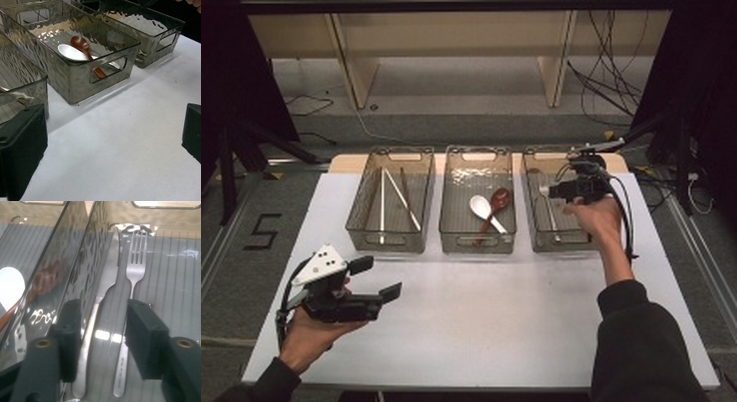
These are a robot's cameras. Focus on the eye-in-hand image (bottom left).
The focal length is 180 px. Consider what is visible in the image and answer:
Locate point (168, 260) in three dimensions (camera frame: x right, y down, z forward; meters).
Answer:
(0.088, -0.053, 0.242)

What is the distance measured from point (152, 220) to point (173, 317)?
0.458ft

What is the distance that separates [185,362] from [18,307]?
14.1 cm

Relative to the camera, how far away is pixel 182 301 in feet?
0.718

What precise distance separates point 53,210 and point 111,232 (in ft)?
0.323

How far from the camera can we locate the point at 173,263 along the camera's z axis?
24.0 centimetres

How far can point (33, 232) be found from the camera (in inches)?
11.51

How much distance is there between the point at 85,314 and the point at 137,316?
14.3cm

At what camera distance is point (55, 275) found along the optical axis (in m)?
0.210

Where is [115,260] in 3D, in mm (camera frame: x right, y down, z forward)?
(20, -56, 252)

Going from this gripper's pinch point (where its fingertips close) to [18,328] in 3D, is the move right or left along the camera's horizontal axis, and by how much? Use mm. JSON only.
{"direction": "left", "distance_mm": 76}

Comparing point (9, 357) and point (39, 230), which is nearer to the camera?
point (9, 357)

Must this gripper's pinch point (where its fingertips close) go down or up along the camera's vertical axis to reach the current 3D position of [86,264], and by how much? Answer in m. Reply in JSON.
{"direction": "up", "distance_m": 0.048}

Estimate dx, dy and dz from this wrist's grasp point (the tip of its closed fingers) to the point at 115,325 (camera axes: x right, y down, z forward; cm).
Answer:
(1.6, 2.2, 10.5)

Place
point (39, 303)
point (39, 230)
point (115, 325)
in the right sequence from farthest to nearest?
point (39, 230), point (115, 325), point (39, 303)

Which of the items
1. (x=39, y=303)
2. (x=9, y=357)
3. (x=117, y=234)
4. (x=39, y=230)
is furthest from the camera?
(x=39, y=230)

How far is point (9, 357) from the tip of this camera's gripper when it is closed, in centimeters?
10.1

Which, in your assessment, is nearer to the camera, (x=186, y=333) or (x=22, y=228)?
(x=186, y=333)

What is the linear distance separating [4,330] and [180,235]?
26.4cm

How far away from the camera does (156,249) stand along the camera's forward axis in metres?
0.251

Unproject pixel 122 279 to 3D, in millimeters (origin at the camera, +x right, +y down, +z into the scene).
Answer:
(28, -29, 240)

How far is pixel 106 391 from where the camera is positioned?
19.2cm

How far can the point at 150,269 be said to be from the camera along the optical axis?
241mm

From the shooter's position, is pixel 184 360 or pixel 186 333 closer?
pixel 184 360

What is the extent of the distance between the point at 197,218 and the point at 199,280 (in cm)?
8.2

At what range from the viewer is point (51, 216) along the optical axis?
0.960 ft

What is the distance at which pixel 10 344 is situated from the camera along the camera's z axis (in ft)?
0.508
